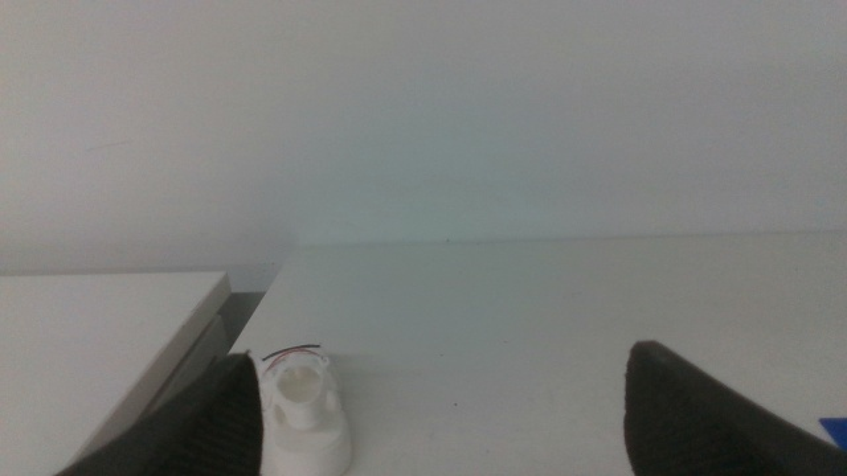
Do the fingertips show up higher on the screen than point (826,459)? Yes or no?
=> Yes.
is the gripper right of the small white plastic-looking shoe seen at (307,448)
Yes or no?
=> Yes.
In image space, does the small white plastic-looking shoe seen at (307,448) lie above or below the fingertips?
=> Below.
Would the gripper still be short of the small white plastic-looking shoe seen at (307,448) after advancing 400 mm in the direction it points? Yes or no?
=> No.
